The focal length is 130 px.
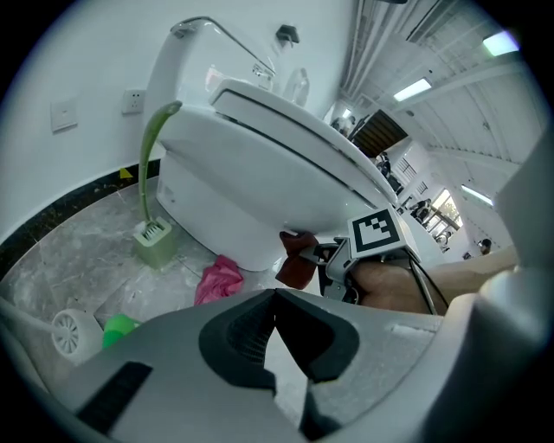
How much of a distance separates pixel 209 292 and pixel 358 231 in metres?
0.380

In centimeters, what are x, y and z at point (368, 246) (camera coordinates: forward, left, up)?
(13.2, -10.7, -2.7)

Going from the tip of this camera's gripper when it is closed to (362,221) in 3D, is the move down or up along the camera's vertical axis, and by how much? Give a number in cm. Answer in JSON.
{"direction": "up", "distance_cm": 5.5}

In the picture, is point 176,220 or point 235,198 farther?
point 176,220

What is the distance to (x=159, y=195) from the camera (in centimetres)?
42.6

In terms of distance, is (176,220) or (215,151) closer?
(215,151)

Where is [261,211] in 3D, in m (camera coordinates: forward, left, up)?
(0.251, 0.027, 0.022)

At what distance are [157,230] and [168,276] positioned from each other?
135mm

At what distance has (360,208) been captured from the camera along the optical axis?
0.184 meters

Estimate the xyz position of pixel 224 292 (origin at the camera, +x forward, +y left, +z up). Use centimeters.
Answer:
(33.4, 14.5, -19.7)

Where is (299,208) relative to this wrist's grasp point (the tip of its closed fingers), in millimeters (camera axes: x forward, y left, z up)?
(95, -29, 77)

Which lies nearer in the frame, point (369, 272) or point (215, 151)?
point (369, 272)

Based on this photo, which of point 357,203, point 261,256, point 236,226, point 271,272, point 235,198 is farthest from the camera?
point 271,272

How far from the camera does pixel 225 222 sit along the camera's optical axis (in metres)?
0.350

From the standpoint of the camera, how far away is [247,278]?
0.418m

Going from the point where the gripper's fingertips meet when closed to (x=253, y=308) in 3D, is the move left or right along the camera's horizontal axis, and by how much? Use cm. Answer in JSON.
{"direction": "left", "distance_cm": 2.2}

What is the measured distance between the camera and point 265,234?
334 millimetres

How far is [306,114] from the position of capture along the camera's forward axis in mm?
125

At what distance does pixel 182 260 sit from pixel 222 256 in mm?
128

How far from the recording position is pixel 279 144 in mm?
157

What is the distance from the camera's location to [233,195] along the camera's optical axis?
0.841 ft

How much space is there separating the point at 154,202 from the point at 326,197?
625 millimetres

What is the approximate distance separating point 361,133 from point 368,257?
18.000 ft

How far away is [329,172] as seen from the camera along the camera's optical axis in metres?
0.158

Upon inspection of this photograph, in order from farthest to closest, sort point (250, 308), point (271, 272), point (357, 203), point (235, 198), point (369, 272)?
1. point (271, 272)
2. point (235, 198)
3. point (357, 203)
4. point (369, 272)
5. point (250, 308)

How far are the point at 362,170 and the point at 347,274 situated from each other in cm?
13.5

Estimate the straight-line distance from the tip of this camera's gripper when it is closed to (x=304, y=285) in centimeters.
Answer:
17.6
